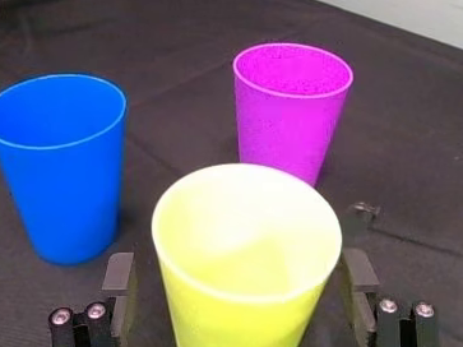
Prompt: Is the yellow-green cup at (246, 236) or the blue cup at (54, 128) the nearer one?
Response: The yellow-green cup

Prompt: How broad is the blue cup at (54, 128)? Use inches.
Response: 2.1 inches

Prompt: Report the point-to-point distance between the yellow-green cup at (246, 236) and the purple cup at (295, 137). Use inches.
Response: 2.9 inches

